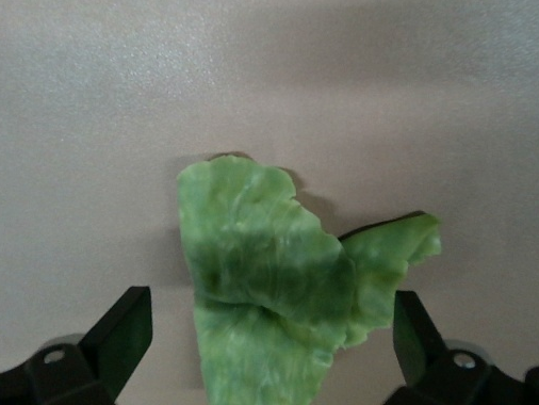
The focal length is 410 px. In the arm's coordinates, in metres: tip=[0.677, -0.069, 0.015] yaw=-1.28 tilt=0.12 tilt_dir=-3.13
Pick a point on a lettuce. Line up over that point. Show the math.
Lettuce: pixel (288, 293)
Spot straight below the gripper: (273, 310)
Offset right in the image: about 0.006 m
Offset up in the image: about 0.007 m
Image right, in the arm's axes = (cos(yaw), sin(yaw)) = (cos(-1.28), sin(-1.28)) = (0.287, -0.958)
Image up, in the arm's axes = (-sin(yaw), cos(yaw)) = (0.958, 0.287)
Move = offset right * image right + offset up * image up = 0.006 * (0.287, -0.958) + 0.007 * (0.958, 0.287) = (0.008, -0.004) m
Goal = tip + move = (0.677, -0.069) + (0.008, -0.004) = (0.685, -0.073) m
Distance to move = sqrt(0.008^2 + (-0.004)^2) = 0.009 m
Already lined up (within 0.02 m)? 0.009 < 0.02, so yes
